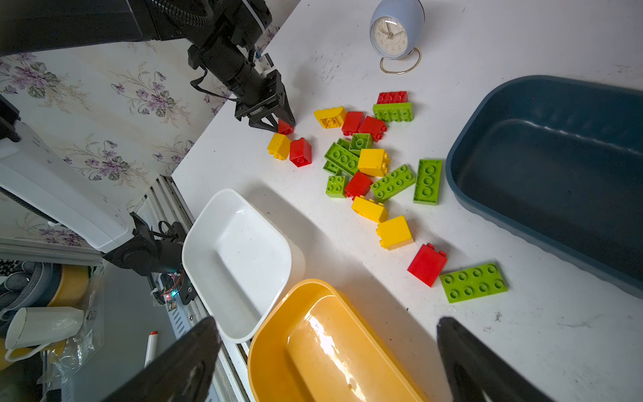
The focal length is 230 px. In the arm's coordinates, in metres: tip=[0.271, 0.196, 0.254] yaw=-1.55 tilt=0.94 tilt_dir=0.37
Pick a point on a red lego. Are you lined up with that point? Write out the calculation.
Red lego: pixel (429, 261)
Going straight down, the gripper lands at: (403, 307)
Offset right in the picture ≈ 0.043 m
Offset up in the picture ≈ 0.049 m
Picture right, in the arm's axes = (cos(yaw), sin(yaw)) = (cos(-1.55), sin(-1.55)) = (0.021, -1.000)
Picture up, in the arm's axes = (-sin(yaw), cos(yaw)) = (1.000, 0.021)
Move = offset right × picture right + offset up × picture up = 0.043 × (0.021, -1.000) + 0.049 × (1.000, 0.021) = (0.050, -0.042) m
Goal = tip + move = (0.271, 0.196) + (0.050, -0.042) = (0.321, 0.154) m
Distance to move = √(0.050² + (-0.042)²) = 0.065 m
Lined up (within 0.02 m)? 0.065 ≥ 0.02, so no
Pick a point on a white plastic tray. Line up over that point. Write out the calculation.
White plastic tray: pixel (242, 261)
Going straight down, the gripper lands at: (403, 307)
Offset right in the picture ≈ -0.293 m
Offset up in the picture ≈ 0.075 m
Picture right, in the arm's axes = (cos(yaw), sin(yaw)) = (cos(-1.55), sin(-1.55)) = (0.021, -1.000)
Picture up, in the arm's axes = (-sin(yaw), cos(yaw)) = (1.000, 0.021)
Move = offset right × picture right + offset up × picture up = -0.293 × (0.021, -1.000) + 0.075 × (1.000, 0.021) = (0.069, 0.295) m
Goal = tip + move = (0.271, 0.196) + (0.069, 0.295) = (0.340, 0.491) m
Distance to move = √(0.069² + 0.295²) = 0.303 m
Already lined up (within 0.02 m)? 0.303 ≥ 0.02, so no
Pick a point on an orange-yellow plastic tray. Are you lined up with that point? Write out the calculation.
Orange-yellow plastic tray: pixel (318, 357)
Going straight down, the gripper lands at: (403, 307)
Offset right in the picture ≈ -0.125 m
Offset up in the picture ≈ -0.062 m
Picture right, in the arm's axes = (cos(yaw), sin(yaw)) = (cos(-1.55), sin(-1.55)) = (0.021, -1.000)
Picture up, in the arm's axes = (-sin(yaw), cos(yaw)) = (1.000, 0.021)
Move = offset right × picture right + offset up × picture up = -0.125 × (0.021, -1.000) + (-0.062) × (1.000, 0.021) = (-0.065, 0.124) m
Goal = tip + move = (0.271, 0.196) + (-0.065, 0.124) = (0.206, 0.320) m
Distance to move = √((-0.065)² + 0.124²) = 0.140 m
Lined up (within 0.02 m)? 0.140 ≥ 0.02, so no
